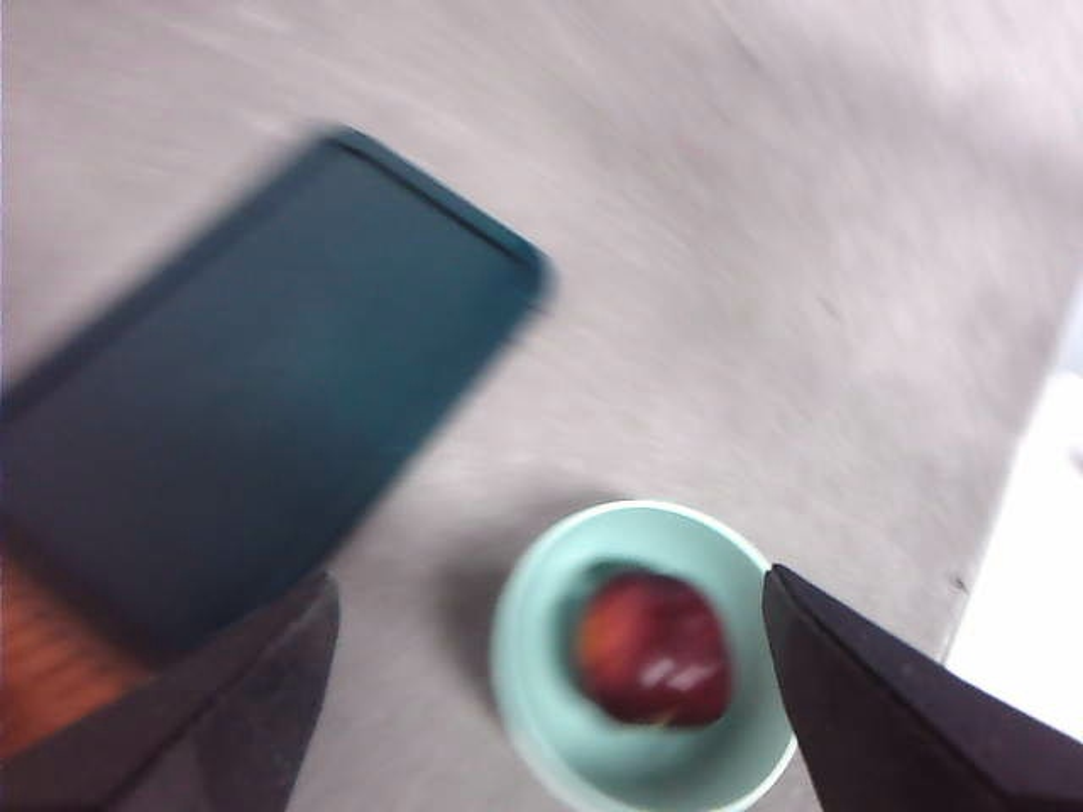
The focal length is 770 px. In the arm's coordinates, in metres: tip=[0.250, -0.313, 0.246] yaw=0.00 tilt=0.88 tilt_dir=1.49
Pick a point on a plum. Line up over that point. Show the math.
Plum: at (659, 647)
Where the gripper would land: (505, 746)
Error right in the picture ≈ 0.057 m
Error up in the picture ≈ 0.031 m
Picture right, in the arm's axes = (cos(yaw), sin(yaw)) = (cos(0.00), sin(0.00)) = (1.000, 0.000)
Picture up, in the arm's axes = (-sin(yaw), cos(yaw)) = (0.000, 1.000)
Move = error right × picture right + error up × picture up = 0.057 × (1.000, 0.000) + 0.031 × (0.000, 1.000) = (0.057, 0.031) m
Goal = tip + move = (0.250, -0.313) + (0.057, 0.031) = (0.307, -0.282) m
Distance to move = √(0.057² + 0.031²) = 0.065 m
Lined up already (within 0.02 m)? 0.065 ≥ 0.02, so no
